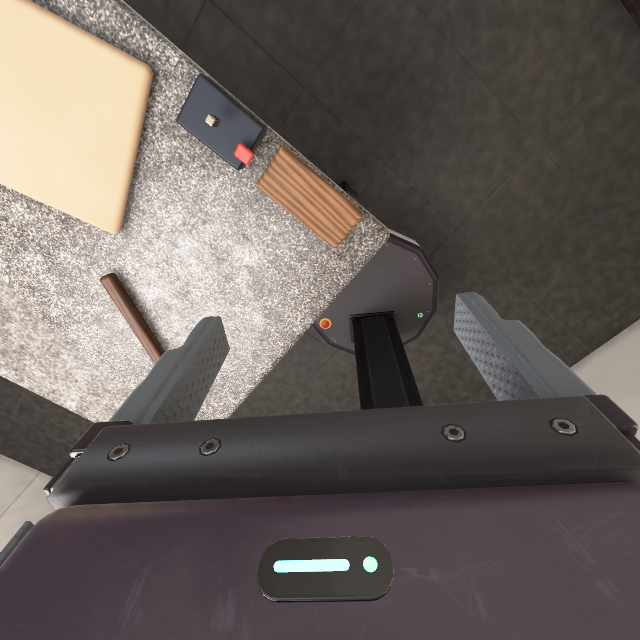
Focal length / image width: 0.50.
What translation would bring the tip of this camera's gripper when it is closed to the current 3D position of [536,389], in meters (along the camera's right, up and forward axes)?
(0.052, -0.018, -0.070)

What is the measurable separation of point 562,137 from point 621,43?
0.292 m

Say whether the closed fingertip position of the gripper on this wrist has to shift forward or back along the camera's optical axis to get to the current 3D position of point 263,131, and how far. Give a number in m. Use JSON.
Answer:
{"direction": "forward", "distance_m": 0.426}

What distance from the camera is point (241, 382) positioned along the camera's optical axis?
2.945ft

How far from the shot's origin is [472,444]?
0.064 m

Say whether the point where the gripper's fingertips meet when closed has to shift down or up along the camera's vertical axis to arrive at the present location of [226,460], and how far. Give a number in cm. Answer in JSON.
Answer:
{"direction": "down", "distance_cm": 2.7}

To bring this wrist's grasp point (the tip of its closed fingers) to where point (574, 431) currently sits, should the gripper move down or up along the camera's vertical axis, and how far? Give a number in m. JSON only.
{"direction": "down", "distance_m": 0.020}

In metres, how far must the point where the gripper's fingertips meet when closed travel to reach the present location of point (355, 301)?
1.147

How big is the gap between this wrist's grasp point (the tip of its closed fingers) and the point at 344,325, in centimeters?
119.1

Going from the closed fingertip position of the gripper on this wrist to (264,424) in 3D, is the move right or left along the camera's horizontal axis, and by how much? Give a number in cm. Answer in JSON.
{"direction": "left", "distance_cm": 2.1}

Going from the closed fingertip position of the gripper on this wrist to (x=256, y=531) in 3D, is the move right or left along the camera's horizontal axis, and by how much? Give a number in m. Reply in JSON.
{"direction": "left", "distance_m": 0.018}

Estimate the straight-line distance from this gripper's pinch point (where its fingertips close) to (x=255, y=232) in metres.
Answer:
0.595

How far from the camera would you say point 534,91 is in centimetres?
118.5

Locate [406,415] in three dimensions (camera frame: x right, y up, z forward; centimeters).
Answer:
(1.9, -2.1, 7.3)

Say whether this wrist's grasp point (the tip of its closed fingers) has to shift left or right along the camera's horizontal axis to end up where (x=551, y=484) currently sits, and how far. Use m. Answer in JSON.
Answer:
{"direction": "right", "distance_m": 0.032}

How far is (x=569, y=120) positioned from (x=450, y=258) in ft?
2.027

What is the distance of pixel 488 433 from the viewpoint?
0.217 ft

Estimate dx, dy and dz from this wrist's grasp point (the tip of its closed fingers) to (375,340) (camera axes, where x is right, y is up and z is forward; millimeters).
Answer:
(183, -69, 993)

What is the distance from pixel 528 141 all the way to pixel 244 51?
1.075m

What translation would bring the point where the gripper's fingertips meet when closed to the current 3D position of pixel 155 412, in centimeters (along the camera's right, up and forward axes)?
(-5.9, -2.7, -5.9)
